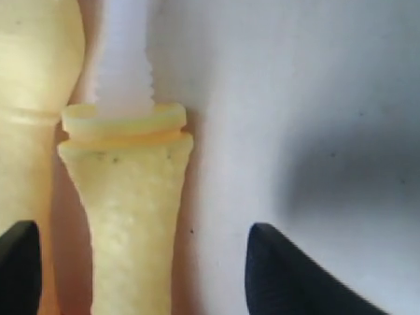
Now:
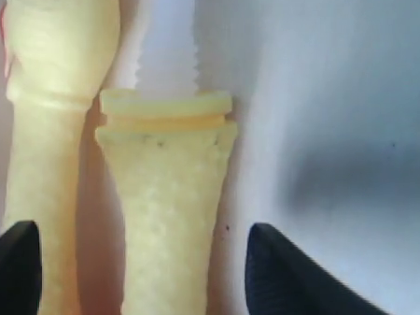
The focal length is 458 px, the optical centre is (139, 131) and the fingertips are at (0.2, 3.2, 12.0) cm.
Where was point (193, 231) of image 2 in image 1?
[153, 238]
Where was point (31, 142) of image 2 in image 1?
[3, 156]
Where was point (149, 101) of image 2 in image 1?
[105, 120]
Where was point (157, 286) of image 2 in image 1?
[120, 289]
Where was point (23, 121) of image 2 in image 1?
out of view
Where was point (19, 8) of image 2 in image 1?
out of view
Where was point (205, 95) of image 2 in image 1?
[160, 112]
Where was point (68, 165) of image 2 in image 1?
[40, 176]
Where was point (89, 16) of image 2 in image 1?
[51, 37]
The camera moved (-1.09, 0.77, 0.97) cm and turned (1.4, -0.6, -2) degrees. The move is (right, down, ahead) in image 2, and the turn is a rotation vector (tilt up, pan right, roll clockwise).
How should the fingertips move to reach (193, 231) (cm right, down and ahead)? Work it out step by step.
Same point in image 1: (153, 238)
Lens distortion: small
With the camera's turn undone = (153, 238) rotated by (-1.4, 0.6, 2) degrees = (154, 250)
Parallax in x = 154 - 193 = -39 px
Pixels from centre = 154 - 139 = 15 px
Depth = (focal length * move right - pixels from centre * move ahead) / parallax = (458 * (-1.09) - 15 * 0.97) / (-39) = (-499.22 - 14.55) / (-39) = -513.77 / (-39) = 13.2 cm
Right of the camera = (x - centre x) * depth / focal length = (193 - 139) * 13.2 / 458 = 1.6 cm
Down from the camera = (y - centre y) * depth / focal length = (231 - 131) * 13.2 / 458 = 2.9 cm
Offset = (right, down, depth) - fingertips = (1.6, 2.9, 13.2) - (0.2, 3.2, 12.0) = (1.4, -0.3, 1.2) cm
Would closing now pinch that exact spot? maybe
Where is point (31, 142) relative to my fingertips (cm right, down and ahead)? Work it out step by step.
Same point in image 1: (3, 156)
Lens distortion: small
With the camera's turn undone = (3, 156) rotated by (-1.4, 0.6, 2) degrees = (7, 162)
Parallax in x = 7 - 31 = -24 px
Pixels from centre = 7 - 139 = -132 px
Depth = (focal length * move right - pixels from centre * move ahead) / parallax = (458 * (-1.09) - (-132) * 0.97) / (-24) = (-499.22 - (-128.04)) / (-24) = -371.18 / (-24) = 15.5 cm
Right of the camera = (x - centre x) * depth / focal length = (31 - 139) * 15.5 / 458 = -3.7 cm
Down from the camera = (y - centre y) * depth / focal length = (142 - 131) * 15.5 / 458 = 0.4 cm
Offset = (right, down, depth) - fingertips = (-3.7, 0.4, 15.5) - (0.2, 3.2, 12.0) = (-3.9, -2.8, 3.5) cm
Would closing now pinch that exact spot? no
